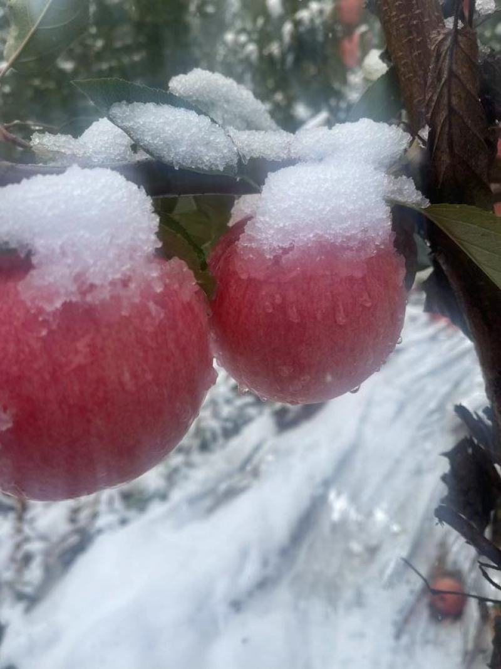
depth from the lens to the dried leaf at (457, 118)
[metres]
0.388
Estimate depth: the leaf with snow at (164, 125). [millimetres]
366
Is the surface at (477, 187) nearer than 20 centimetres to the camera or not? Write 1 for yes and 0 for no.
0
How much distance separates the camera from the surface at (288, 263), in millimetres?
390
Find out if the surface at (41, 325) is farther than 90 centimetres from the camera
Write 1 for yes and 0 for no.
0
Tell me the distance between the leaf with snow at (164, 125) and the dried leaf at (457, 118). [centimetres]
12.5
